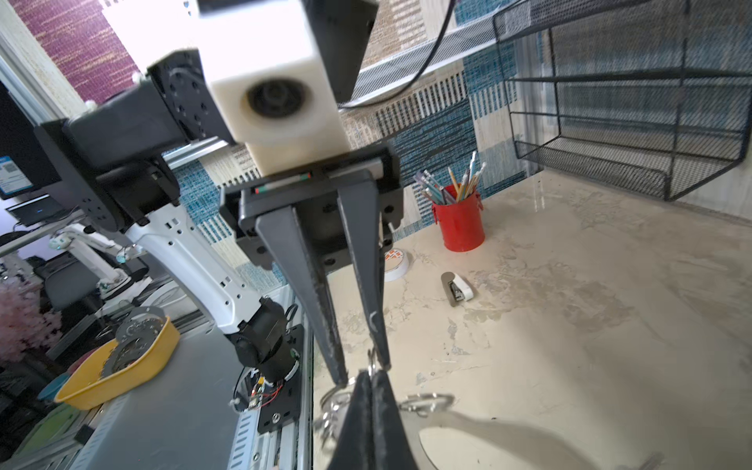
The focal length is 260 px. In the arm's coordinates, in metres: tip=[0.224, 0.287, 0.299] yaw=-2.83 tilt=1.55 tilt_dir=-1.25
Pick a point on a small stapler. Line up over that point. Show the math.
Small stapler: pixel (457, 287)
Going straight down, the gripper lands: below the picture
Offset right in the picture ≈ 0.065 m
Offset up in the picture ≈ 0.325 m
Picture right, in the arm's axes = (cos(yaw), sin(yaw)) = (cos(-2.83), sin(-2.83)) = (-0.952, -0.307)
Picture up, in the arm's axes = (-sin(yaw), cos(yaw)) = (0.307, -0.952)
Move = offset right · picture right + offset up · picture up = 0.065 · (-0.952, -0.307) + 0.325 · (0.307, -0.952) = (0.038, -0.329) m
Goal = tip + move = (0.224, 0.287) + (0.038, -0.329) = (0.262, -0.042) m
Distance to move = √(0.038² + (-0.329)²) = 0.331 m
Lined up before moving (within 0.02 m)? 0.331 ≥ 0.02, so no
